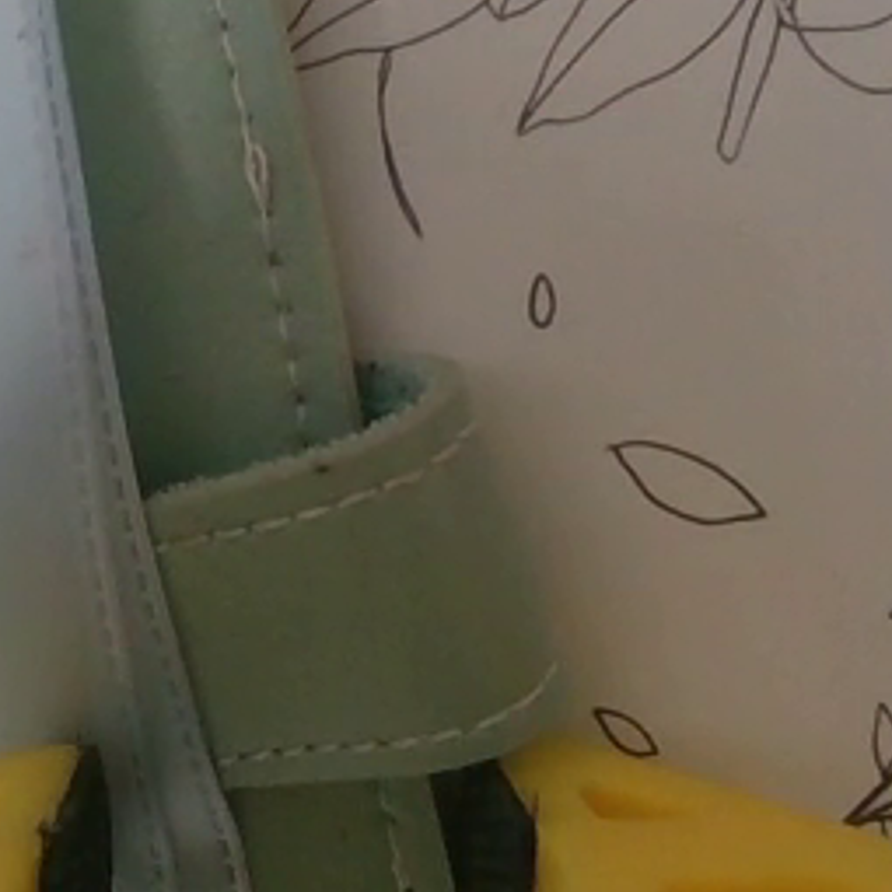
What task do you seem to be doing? I seem to be handling a green strap with a stitched loop, placing it between my gripper's jaws.
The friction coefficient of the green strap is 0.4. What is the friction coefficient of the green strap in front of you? The green strap's friction coefficient is 0.4.
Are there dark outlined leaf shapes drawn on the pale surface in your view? Yes, the pale surface has leaf shapes drawn in dark outline.
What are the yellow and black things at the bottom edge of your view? They appear to be the fingers of my gripper.
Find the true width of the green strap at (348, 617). 22 millimetres
